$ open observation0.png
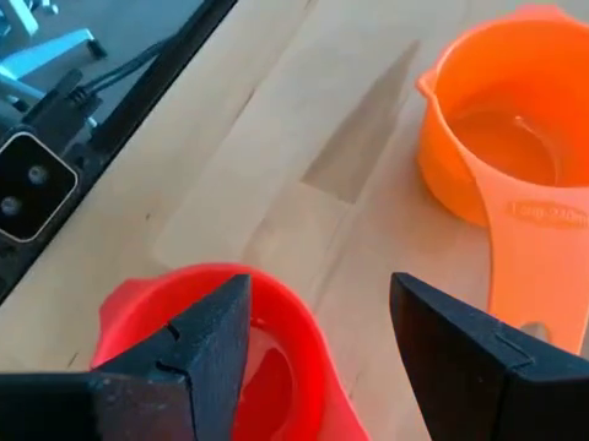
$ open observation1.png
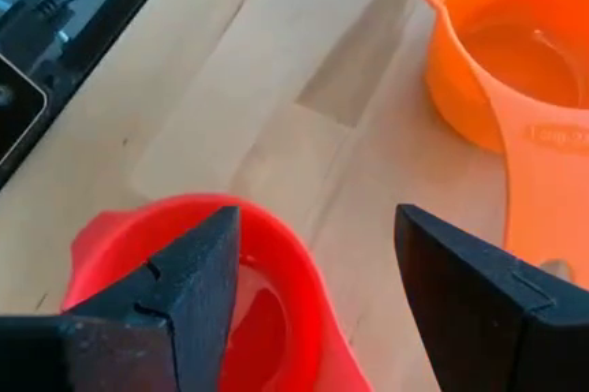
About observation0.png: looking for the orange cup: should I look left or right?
Right.

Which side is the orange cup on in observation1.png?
Right.

